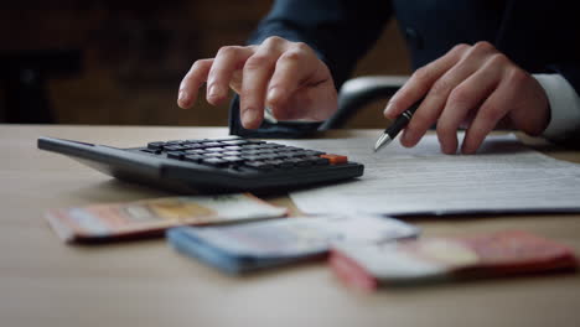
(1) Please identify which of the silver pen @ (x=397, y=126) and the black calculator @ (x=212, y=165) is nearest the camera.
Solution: The black calculator.
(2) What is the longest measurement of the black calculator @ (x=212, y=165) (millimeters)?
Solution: 171 millimeters.
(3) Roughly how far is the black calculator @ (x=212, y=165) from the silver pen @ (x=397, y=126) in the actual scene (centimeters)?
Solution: 19.0 centimeters.
